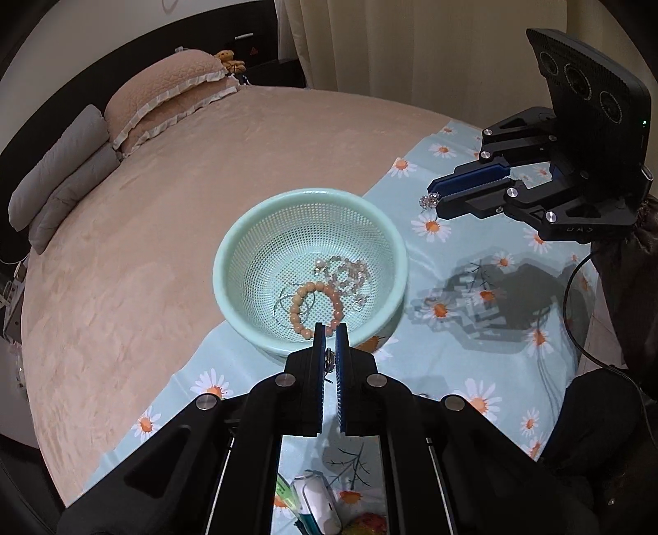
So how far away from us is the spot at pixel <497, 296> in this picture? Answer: Roughly 29.0 centimeters from the viewpoint.
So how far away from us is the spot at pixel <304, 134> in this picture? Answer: Roughly 57.0 centimeters from the viewpoint.
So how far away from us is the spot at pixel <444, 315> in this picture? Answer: Roughly 28.8 centimeters from the viewpoint.
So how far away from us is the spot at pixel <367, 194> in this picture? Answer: Roughly 41.3 centimeters from the viewpoint.
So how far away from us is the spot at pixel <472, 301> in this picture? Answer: Roughly 29.3 centimeters from the viewpoint.
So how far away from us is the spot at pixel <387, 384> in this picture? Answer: Roughly 7.6 centimeters from the viewpoint.
